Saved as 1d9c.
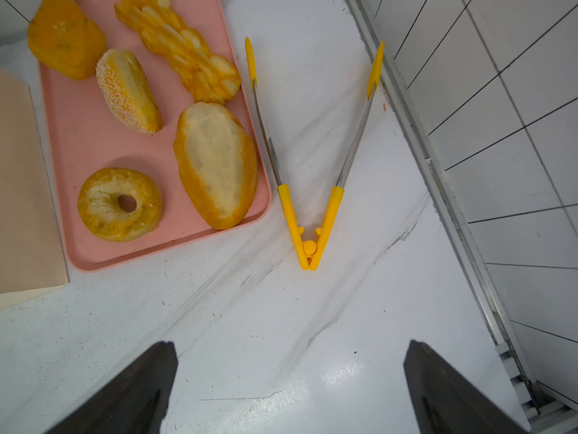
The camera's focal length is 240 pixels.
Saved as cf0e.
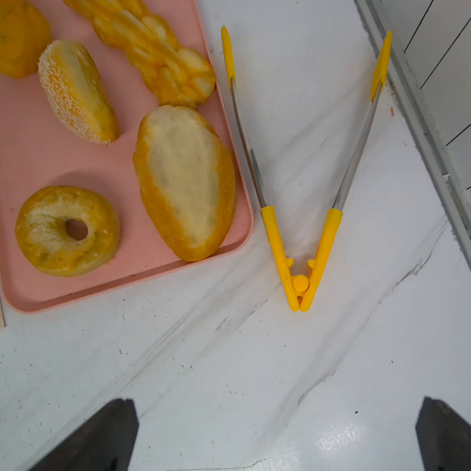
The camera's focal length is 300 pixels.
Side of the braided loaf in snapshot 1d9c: left.
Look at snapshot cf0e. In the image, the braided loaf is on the left.
